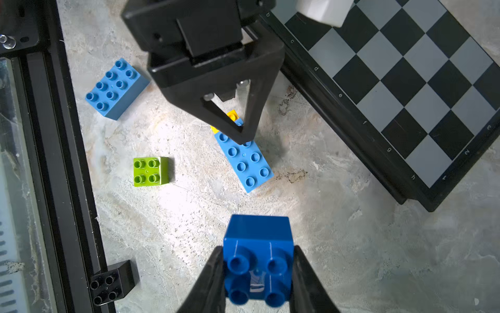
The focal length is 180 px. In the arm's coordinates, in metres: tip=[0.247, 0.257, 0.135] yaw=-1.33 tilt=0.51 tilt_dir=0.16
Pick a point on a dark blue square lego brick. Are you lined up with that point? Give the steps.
Dark blue square lego brick: pixel (113, 94)
Spot straight below the gripper: (255, 254)
Gap right in the picture ≈ -0.162 m
Gap up in the picture ≈ 0.118 m
Picture right, in the arm's axes = (cos(yaw), sin(yaw)) = (cos(-1.33), sin(-1.33)) = (0.238, -0.971)
Picture up, in the arm's axes = (-sin(yaw), cos(yaw)) = (0.971, 0.238)
Move = gap right × picture right + gap up × picture up = -0.162 × (0.238, -0.971) + 0.118 × (0.971, 0.238) = (0.076, 0.185) m
Goal = tip + move = (0.247, 0.257) + (0.076, 0.185) = (0.323, 0.442) m
Distance to move = √(0.076² + 0.185²) = 0.200 m
Lined up (within 0.02 m)? 0.200 ≥ 0.02, so no
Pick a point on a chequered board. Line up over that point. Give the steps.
Chequered board: pixel (403, 60)
Spot straight below the gripper: (255, 254)
Gap right in the picture ≈ 0.173 m
Gap up in the picture ≈ 0.158 m
Picture right, in the arm's axes = (cos(yaw), sin(yaw)) = (cos(-1.33), sin(-1.33)) = (0.238, -0.971)
Picture up, in the arm's axes = (-sin(yaw), cos(yaw)) = (0.971, 0.238)
Move = gap right × picture right + gap up × picture up = 0.173 × (0.238, -0.971) + 0.158 × (0.971, 0.238) = (0.195, -0.130) m
Goal = tip + move = (0.247, 0.257) + (0.195, -0.130) = (0.442, 0.127) m
Distance to move = √(0.195² + (-0.130)²) = 0.234 m
Lined up before moving (within 0.02 m)? 0.234 ≥ 0.02, so no
